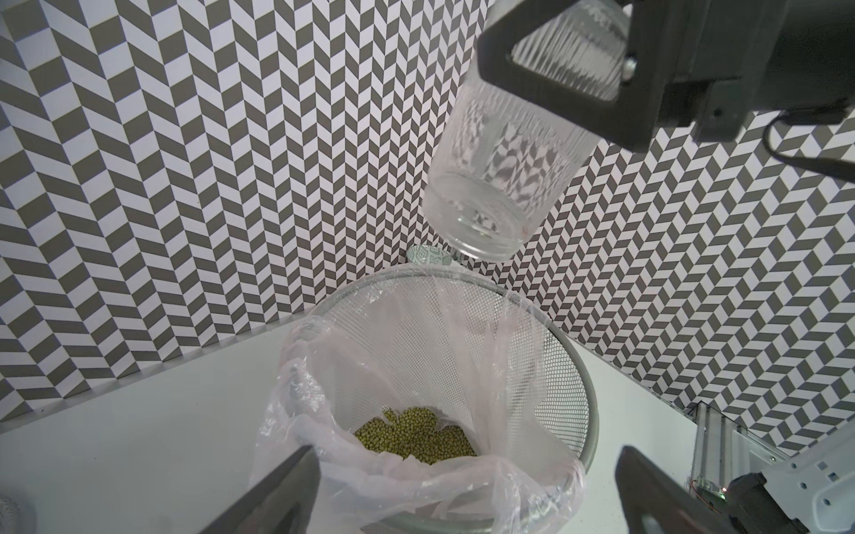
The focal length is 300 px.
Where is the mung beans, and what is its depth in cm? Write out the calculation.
Pixel: (414, 434)
Edge pixels: (367, 422), (471, 446)
Apparent size = √((471 - 367)² + (446 - 422)²) = 107 px
Physical size ≈ 13.2 cm
Distance = focal length × physical size / apparent size = 300 × 13.2 / 107 = 37.0 cm
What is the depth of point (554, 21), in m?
0.114
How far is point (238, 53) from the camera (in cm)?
36.3
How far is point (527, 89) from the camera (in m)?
0.128
